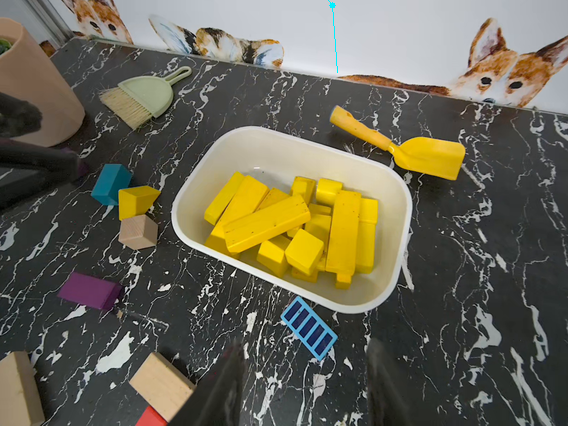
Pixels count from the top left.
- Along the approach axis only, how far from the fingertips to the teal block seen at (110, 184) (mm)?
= 242
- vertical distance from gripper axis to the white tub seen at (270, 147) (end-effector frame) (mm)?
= up 21
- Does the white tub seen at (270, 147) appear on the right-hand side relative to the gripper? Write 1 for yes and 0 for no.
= 0
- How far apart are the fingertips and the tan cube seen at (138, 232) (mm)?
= 277
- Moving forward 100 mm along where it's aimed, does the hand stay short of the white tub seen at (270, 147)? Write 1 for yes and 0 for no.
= 1
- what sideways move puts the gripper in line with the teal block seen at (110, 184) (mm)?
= left 267
